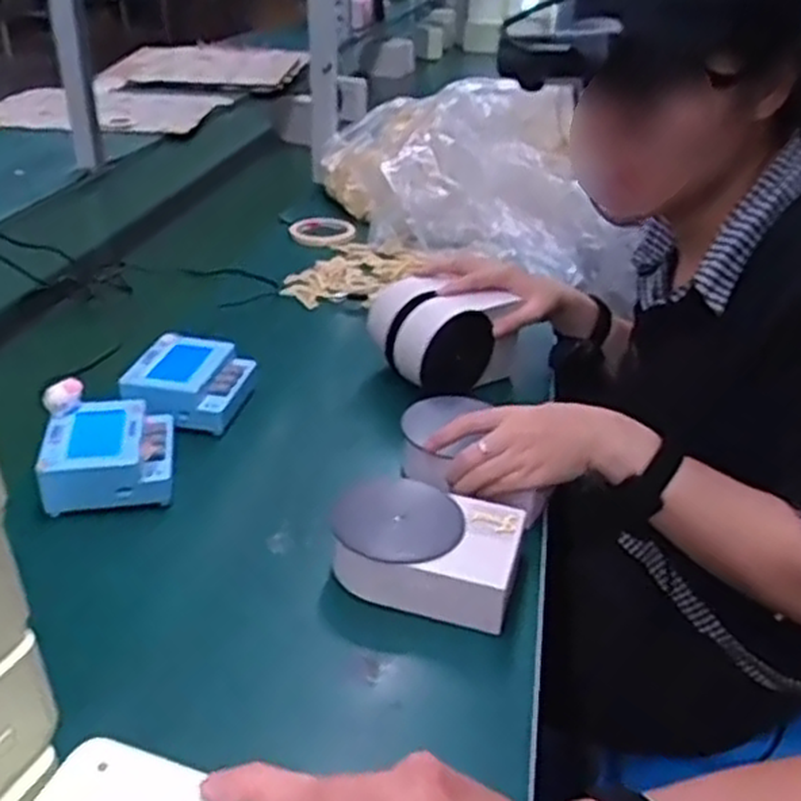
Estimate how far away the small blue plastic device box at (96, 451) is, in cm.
70.6
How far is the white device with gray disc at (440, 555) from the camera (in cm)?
62.8
